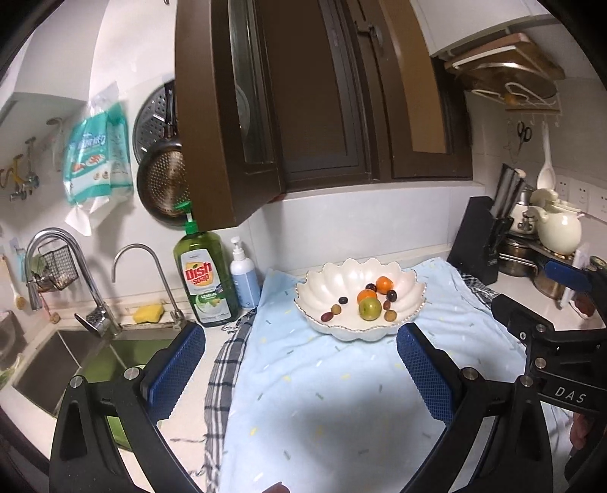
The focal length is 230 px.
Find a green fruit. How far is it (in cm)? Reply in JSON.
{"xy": [370, 309], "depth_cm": 45.1}
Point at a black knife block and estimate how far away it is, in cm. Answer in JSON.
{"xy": [480, 239], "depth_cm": 47.3}
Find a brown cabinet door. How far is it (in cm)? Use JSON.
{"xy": [213, 114], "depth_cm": 22.0}
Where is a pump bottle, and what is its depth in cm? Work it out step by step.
Pixel: (245, 275)
Edge pixels: (231, 276), (255, 269)
Apparent size = √((255 - 231)² + (276 - 269)²) = 25 px
True size ≈ 6.0 cm
Distance from the camera = focal length × true size / apparent size = 230 × 6.0 / 25 = 55.2 cm
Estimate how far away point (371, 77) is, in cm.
49.9
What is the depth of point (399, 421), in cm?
24.8
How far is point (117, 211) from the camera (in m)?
0.493
